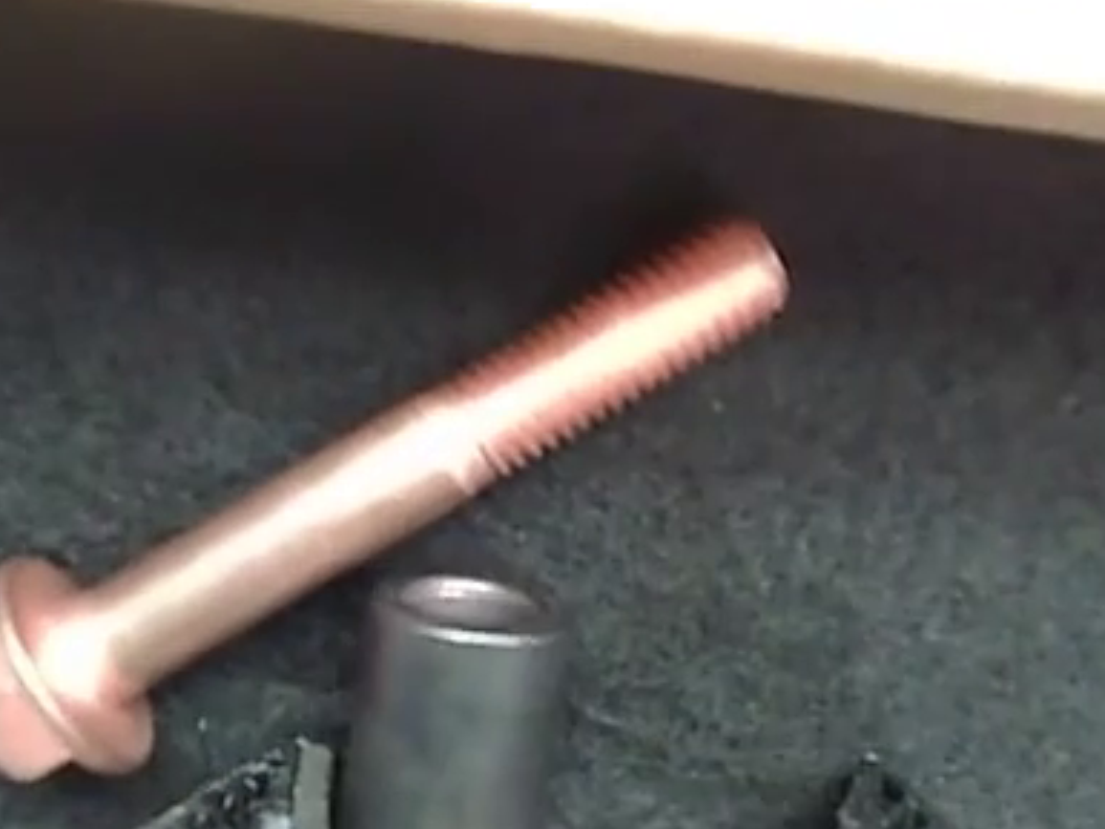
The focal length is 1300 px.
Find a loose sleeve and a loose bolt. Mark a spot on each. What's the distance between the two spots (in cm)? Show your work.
Loose sleeve: at (449, 793), depth ≈ 12.6 cm
Loose bolt: at (340, 520), depth ≈ 12.4 cm
Difference in the image plane ≈ 2.8 cm
Depth difference = 12.6 - 12.4 = 0.2 cm
Straight-line distance = sqrt(difference in the image plane^2 + depth difference^2) = sqrt(2.8^2 + 0.2^2) = 2.8 cm
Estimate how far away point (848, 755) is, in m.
0.14
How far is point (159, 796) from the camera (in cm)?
14.4
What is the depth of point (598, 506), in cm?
13.1
